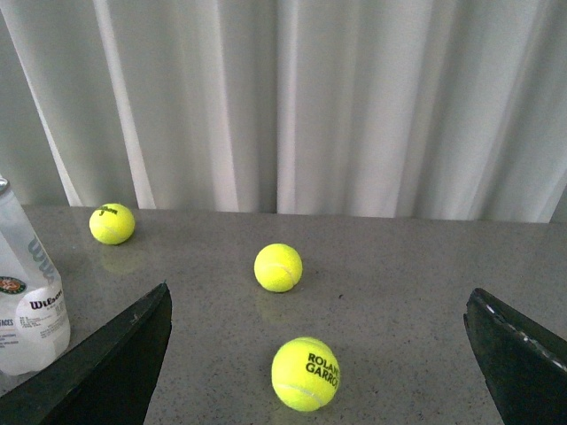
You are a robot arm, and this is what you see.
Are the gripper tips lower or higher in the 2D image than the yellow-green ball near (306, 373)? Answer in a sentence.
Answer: The gripper tips are higher in the 2D image.
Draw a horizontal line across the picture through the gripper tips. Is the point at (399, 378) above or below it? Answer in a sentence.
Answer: The point at (399, 378) appears below the gripper tips in the picture.
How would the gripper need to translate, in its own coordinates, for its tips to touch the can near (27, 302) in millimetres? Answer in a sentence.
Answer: Along the gripper's own axes, the can near (27, 302) is offset from the fingertips by 259 millimetres left, 174 millimetres down and 177 millimetres forward.
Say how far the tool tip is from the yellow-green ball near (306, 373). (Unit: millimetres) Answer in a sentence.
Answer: The yellow-green ball near (306, 373) is located 250 millimetres from the end effector's fingertips.
